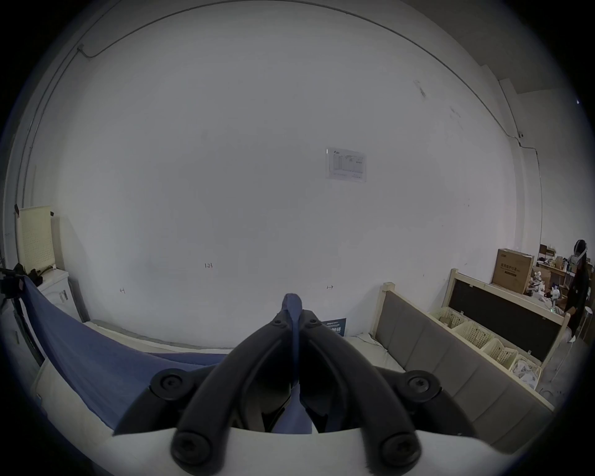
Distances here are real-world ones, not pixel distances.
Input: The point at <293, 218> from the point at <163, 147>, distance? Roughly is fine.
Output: I'd say 761 mm.
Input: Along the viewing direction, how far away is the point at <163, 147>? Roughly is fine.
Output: Depth: 629 mm.
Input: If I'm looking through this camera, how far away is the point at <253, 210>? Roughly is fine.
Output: The camera is 772 mm from the point at <253, 210>.
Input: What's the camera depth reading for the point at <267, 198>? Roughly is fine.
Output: About 776 mm.
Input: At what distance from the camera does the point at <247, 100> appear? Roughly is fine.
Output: Roughly 677 mm.
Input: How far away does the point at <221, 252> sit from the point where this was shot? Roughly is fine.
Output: About 769 mm.
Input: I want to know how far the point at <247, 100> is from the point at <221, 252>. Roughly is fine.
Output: Close to 761 mm.
